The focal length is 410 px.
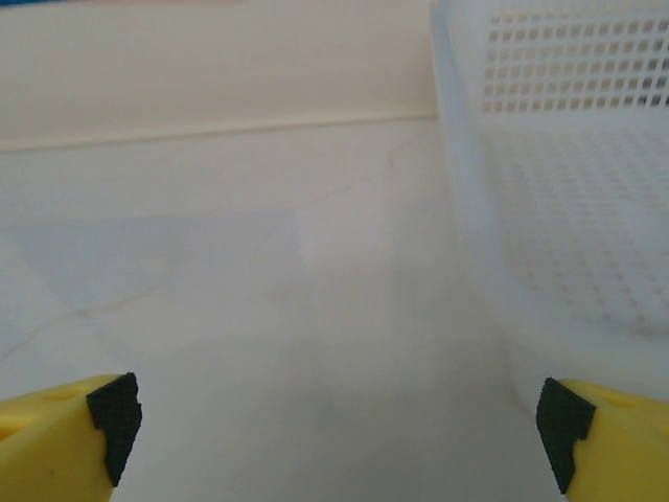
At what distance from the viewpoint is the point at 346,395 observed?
7.80 inches

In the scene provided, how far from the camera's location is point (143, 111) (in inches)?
17.69

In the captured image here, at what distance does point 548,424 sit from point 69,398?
0.099 metres

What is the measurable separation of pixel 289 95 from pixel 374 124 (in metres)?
0.100

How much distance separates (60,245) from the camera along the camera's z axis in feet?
1.021

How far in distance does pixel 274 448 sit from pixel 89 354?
0.126 metres

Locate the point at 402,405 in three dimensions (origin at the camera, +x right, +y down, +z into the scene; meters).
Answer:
(0.033, 0.072, 0.192)

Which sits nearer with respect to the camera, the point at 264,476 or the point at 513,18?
the point at 264,476

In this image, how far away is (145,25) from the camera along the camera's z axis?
1.288 ft

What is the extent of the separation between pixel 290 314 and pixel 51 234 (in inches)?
8.69

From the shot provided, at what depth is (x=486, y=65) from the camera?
345 mm

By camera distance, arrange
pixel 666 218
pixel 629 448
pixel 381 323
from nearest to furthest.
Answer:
1. pixel 629 448
2. pixel 381 323
3. pixel 666 218

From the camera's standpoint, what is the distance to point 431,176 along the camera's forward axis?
330 millimetres

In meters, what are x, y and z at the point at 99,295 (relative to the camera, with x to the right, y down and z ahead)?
(-0.152, 0.029, 0.267)

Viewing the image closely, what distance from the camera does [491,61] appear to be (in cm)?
34.5

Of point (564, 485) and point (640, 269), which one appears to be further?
point (640, 269)

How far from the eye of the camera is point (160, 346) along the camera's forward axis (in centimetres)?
23.1

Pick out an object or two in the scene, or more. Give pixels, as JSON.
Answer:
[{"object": "white plastic mesh basket", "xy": [563, 178]}]
